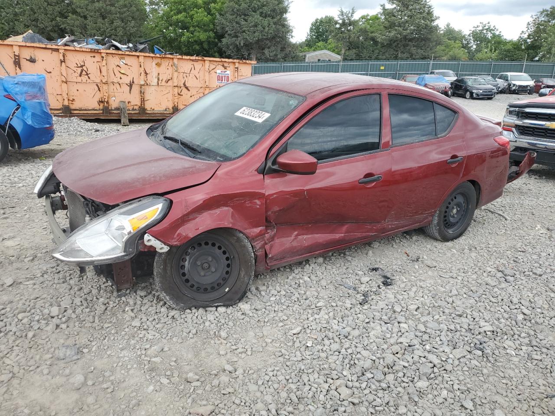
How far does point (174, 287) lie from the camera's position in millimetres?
3078

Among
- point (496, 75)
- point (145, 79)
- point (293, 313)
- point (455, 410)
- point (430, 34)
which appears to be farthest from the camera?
point (430, 34)

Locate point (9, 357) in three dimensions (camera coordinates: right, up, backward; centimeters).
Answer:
(-164, -92, -270)

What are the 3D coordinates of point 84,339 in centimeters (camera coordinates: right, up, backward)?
(-128, -87, -291)

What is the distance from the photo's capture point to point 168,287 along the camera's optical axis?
305 cm

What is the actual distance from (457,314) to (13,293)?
344cm

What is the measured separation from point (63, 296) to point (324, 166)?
7.34 ft

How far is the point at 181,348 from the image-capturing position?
2912 millimetres

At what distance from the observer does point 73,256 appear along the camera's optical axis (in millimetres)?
2760

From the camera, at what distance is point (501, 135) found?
4965 mm

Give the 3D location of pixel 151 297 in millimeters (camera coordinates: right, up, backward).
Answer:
(-970, -687, -3383)

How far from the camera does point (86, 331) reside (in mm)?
2992

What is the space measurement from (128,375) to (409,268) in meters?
2.71

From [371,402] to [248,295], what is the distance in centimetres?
132

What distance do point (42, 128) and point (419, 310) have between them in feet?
21.1

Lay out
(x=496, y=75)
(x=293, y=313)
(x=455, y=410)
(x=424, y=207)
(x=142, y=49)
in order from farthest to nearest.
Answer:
(x=496, y=75)
(x=142, y=49)
(x=424, y=207)
(x=293, y=313)
(x=455, y=410)

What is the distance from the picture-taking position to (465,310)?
11.6 ft

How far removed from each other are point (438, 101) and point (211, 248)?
108 inches

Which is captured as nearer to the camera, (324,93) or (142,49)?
(324,93)

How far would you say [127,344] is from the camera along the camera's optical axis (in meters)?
2.90

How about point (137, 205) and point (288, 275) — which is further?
point (288, 275)

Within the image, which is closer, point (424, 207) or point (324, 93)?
point (324, 93)

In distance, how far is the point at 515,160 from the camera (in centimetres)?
608
